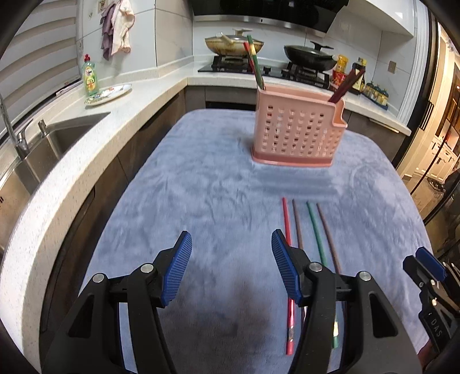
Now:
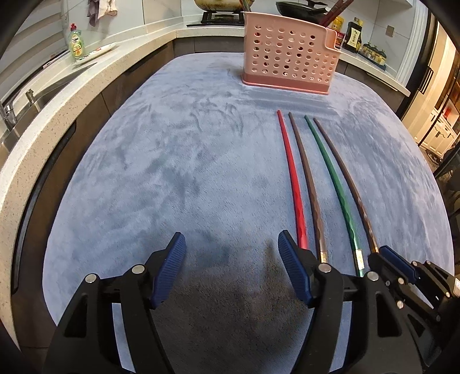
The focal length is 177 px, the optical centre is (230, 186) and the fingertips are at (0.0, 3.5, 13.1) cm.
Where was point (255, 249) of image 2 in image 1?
[256, 325]
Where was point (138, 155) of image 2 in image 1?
[160, 241]
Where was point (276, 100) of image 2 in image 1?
[282, 183]
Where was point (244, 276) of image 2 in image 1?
[248, 341]
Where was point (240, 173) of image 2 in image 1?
[247, 267]
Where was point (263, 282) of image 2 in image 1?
[261, 346]
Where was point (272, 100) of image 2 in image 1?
[278, 184]
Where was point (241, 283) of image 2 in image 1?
[246, 346]
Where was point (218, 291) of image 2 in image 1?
[229, 351]
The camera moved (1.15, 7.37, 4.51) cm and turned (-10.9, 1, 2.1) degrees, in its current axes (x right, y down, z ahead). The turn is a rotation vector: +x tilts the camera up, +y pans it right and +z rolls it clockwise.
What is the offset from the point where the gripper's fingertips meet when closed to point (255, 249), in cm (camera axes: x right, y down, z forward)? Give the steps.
Same point in image 1: (256, 325)
Lens distortion: too large to triangulate
Depth by eye ≈ 13.7 cm
Right of the camera ≈ 2.0 cm
Down from the camera ≈ 5.1 cm
From the fingertips = (right, down, depth) - fingertips = (2.0, 5.1, 13.7) - (0.0, 3.5, 13.1) = (2.0, 1.6, 0.6) cm
Would the fingertips close on that exact spot? maybe
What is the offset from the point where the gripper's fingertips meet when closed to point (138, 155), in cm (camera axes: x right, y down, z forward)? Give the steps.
Same point in image 1: (160, 241)
Lens distortion: too large to triangulate
Depth by eye ≈ 18.9 cm
Right of the camera ≈ -11.0 cm
Down from the camera ≈ -3.8 cm
From the fingertips = (right, down, depth) - fingertips = (-11.0, -3.8, 18.9) - (0.0, 3.5, 13.1) = (-11.0, -7.3, 5.8) cm
Would the fingertips close on that exact spot? no
